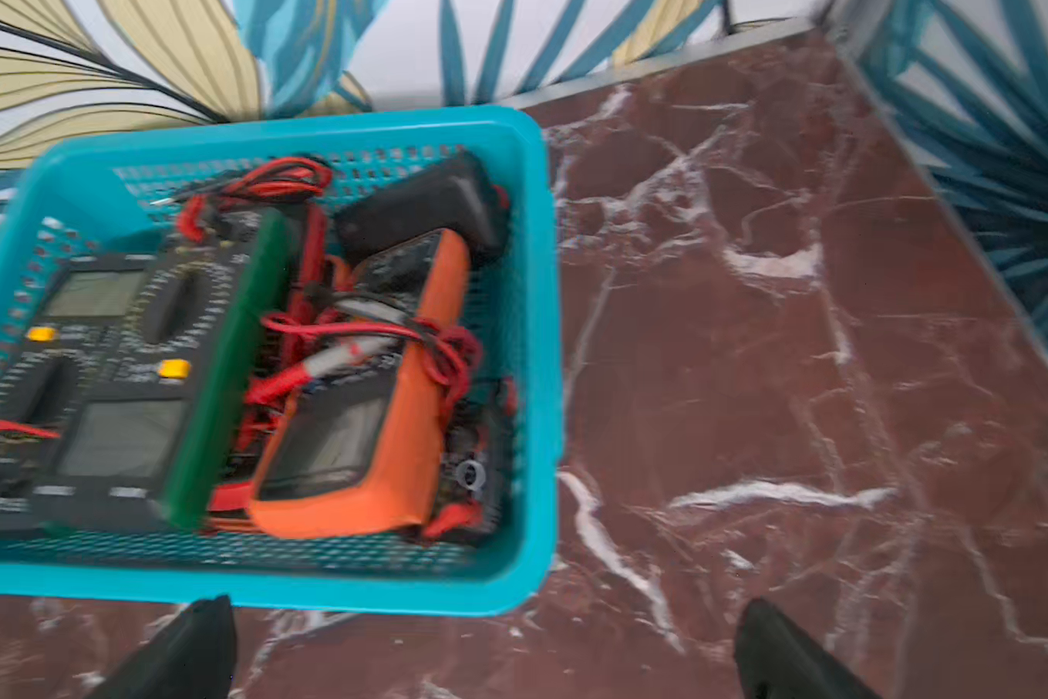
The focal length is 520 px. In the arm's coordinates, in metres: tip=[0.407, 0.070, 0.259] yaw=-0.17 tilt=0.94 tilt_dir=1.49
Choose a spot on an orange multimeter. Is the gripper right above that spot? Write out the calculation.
Orange multimeter: at (341, 450)
Going straight down, the gripper lands at: (528, 617)
Gap right in the image ≈ -0.073 m
Gap up in the image ≈ 0.059 m
Image right, in the arm's axes = (cos(yaw), sin(yaw)) = (cos(-0.17), sin(-0.17)) = (0.986, -0.169)
Image up, in the arm's axes = (-sin(yaw), cos(yaw)) = (0.169, 0.986)
Move = gap right × image right + gap up × image up = -0.073 × (0.986, -0.169) + 0.059 × (0.169, 0.986) = (-0.062, 0.071) m
Target = tip + move = (0.407, 0.070) + (-0.062, 0.071) = (0.345, 0.141) m
Distance to move = √((-0.062)² + 0.071²) = 0.094 m
Lined up (within 0.02 m)? 0.094 ≥ 0.02, so no
